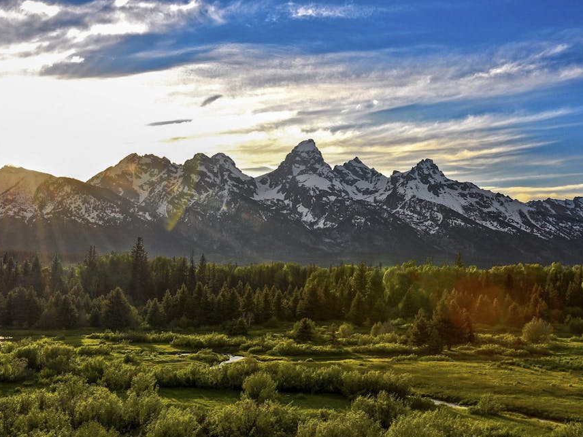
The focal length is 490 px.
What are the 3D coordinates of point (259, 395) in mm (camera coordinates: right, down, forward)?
(-2500, 13793, 37667)

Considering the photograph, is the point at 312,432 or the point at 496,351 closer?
the point at 312,432

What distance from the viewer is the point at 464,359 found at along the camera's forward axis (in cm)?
6997

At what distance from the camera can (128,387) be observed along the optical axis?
40868 millimetres

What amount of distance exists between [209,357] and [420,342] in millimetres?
34155

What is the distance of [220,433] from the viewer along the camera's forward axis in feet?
95.3

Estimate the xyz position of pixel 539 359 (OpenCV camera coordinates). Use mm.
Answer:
(33763, 19360, 67180)

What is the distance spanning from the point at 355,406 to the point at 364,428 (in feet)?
26.2

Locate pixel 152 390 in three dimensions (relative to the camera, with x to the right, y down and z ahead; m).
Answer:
(-10.52, 13.06, 36.41)

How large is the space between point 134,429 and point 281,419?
916 cm

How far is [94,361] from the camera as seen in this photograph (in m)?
45.6

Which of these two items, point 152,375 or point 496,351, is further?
point 496,351

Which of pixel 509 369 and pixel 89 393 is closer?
pixel 89 393

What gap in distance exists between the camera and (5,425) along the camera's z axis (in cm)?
2716

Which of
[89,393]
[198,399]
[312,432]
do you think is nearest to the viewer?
[312,432]

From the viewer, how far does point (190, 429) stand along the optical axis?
90.0 ft

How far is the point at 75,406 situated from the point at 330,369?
24.4 metres

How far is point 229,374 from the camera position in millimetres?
44854

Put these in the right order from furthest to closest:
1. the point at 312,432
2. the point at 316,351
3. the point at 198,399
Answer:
the point at 316,351, the point at 198,399, the point at 312,432

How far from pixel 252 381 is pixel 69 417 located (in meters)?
14.9

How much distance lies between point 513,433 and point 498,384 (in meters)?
19.8

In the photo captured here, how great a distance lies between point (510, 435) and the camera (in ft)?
108

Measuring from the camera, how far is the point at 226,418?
29689 millimetres
